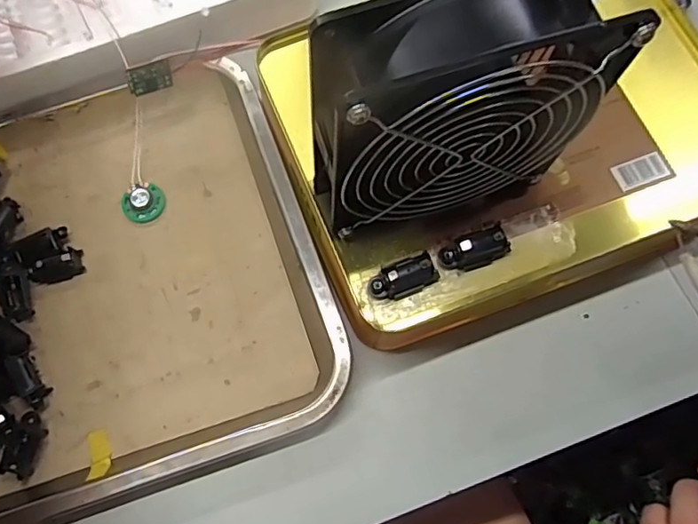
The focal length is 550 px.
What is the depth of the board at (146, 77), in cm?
33.7
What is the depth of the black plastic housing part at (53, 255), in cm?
35.1
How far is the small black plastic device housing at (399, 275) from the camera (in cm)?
28.6
